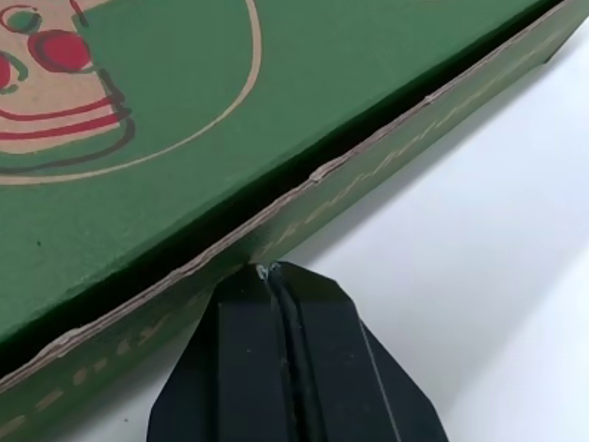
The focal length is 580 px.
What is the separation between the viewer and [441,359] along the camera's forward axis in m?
0.132

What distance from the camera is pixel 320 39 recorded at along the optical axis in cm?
10.1

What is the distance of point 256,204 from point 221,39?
0.098 feet

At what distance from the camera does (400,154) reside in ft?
0.422

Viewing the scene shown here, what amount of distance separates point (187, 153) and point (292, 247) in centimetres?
4.9

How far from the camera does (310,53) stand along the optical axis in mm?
99

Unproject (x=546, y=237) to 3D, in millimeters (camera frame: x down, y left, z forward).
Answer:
(4, -65, 158)

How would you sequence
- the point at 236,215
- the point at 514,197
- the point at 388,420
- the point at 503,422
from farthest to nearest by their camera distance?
the point at 514,197, the point at 503,422, the point at 236,215, the point at 388,420

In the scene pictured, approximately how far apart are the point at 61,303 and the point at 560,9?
0.123 metres

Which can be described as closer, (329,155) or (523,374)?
(329,155)

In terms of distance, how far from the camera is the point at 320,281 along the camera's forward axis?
0.084 meters

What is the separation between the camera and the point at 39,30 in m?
0.089

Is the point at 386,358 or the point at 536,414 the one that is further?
the point at 536,414

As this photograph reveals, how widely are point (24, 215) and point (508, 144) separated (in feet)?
0.445

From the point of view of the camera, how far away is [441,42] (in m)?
0.109

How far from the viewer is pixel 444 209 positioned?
0.151m

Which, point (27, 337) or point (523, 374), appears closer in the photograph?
point (27, 337)

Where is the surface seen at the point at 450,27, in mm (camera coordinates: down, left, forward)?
(-36, -29, 112)

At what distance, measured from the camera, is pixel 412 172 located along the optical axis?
15.3 cm

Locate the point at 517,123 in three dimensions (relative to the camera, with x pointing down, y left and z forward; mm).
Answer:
(-28, -63, 172)

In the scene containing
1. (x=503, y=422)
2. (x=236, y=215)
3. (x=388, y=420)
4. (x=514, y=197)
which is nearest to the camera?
(x=388, y=420)

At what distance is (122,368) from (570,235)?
12.1cm
